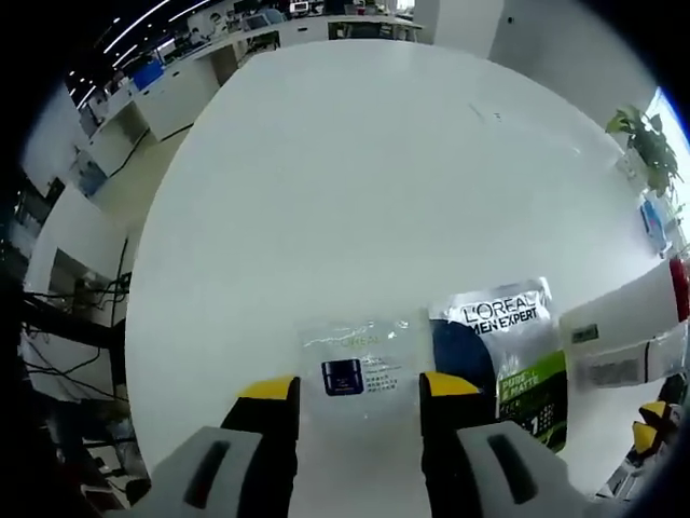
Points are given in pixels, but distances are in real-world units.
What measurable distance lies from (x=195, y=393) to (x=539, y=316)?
0.258m

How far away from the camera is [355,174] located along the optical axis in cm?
17.6

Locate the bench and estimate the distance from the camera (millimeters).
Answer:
(356, 183), 172 millimeters

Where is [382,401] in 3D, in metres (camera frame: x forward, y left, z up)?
(0.116, -0.016, -0.074)

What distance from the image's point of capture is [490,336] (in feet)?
0.412

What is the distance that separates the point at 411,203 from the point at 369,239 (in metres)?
0.046

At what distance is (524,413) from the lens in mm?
103

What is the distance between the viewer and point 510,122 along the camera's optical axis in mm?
231

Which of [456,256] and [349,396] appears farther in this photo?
[456,256]

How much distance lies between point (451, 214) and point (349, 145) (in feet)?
0.370

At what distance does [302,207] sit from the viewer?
0.538 ft

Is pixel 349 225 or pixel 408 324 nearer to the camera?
pixel 408 324

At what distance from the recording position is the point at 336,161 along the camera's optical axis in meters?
0.182

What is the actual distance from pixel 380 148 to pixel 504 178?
0.129 meters

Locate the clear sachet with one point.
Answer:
(361, 365)

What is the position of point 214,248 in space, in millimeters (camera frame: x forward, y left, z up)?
(153, 110, 19)

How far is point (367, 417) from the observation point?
0.113 meters

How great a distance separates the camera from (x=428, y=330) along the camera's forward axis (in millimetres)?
131
